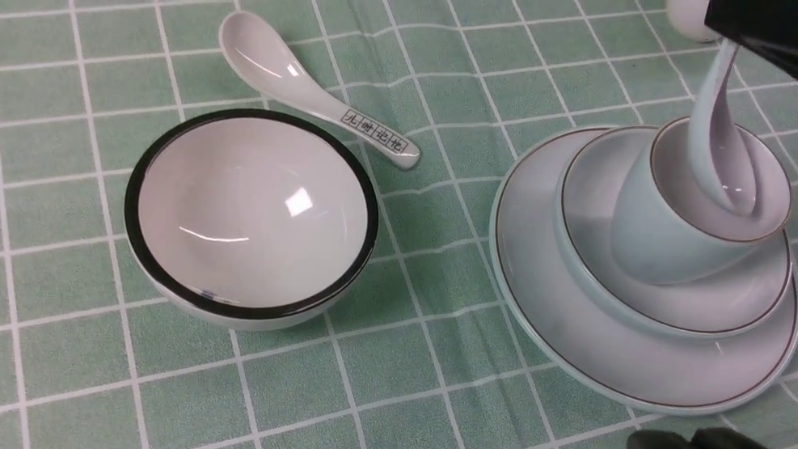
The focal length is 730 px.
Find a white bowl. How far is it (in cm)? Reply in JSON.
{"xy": [252, 221], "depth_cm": 35.9}
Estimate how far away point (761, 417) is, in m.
0.40
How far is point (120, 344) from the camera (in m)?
0.35
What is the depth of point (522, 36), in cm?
49.3
